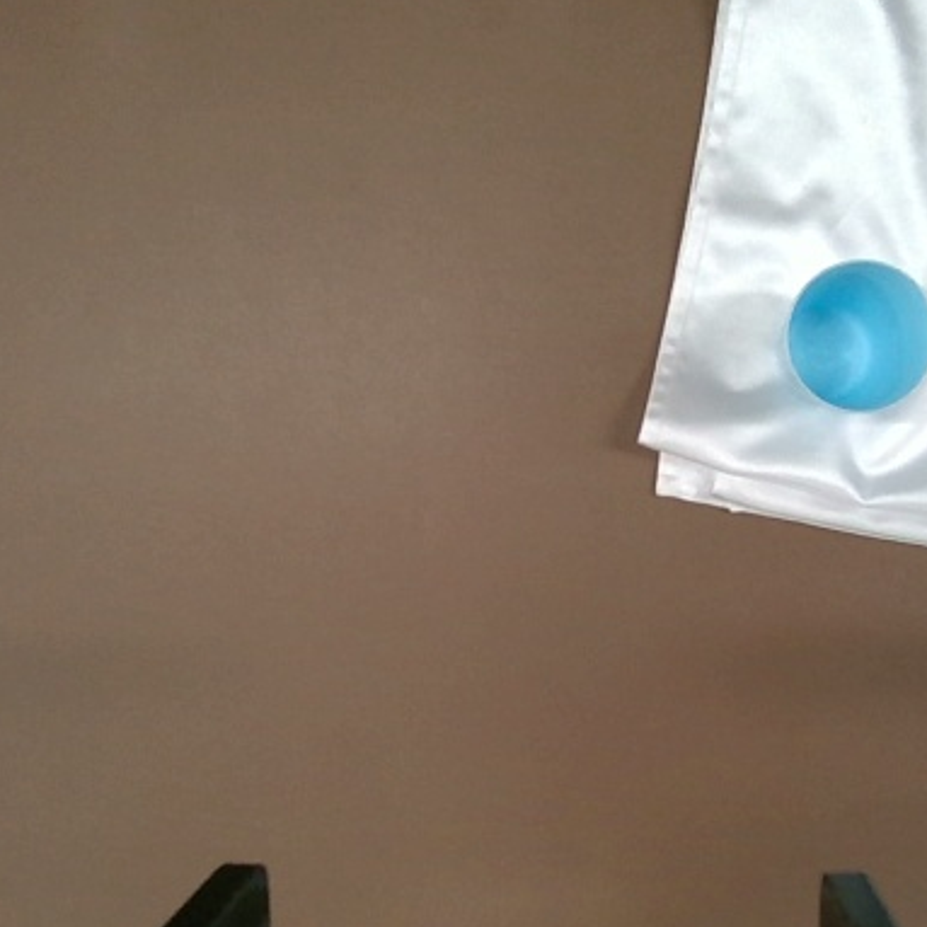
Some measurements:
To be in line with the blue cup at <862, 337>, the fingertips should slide 14 cm right.
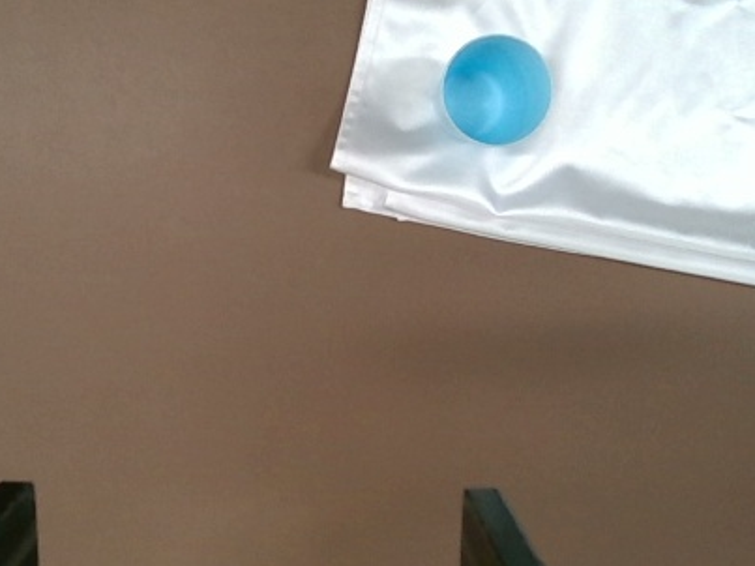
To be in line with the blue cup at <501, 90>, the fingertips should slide 15 cm right.
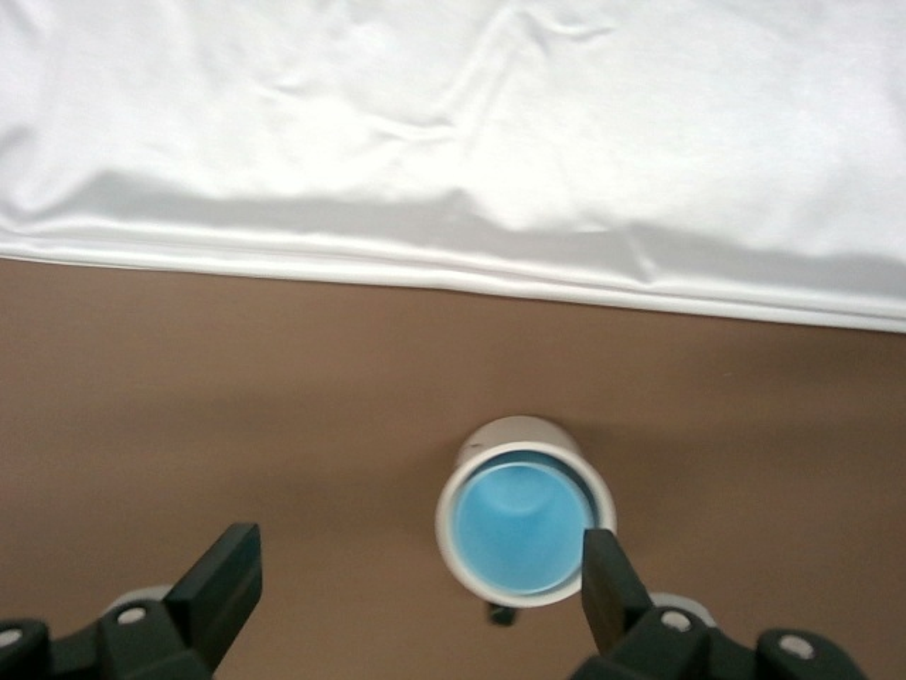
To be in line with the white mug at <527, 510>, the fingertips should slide 6 cm right.
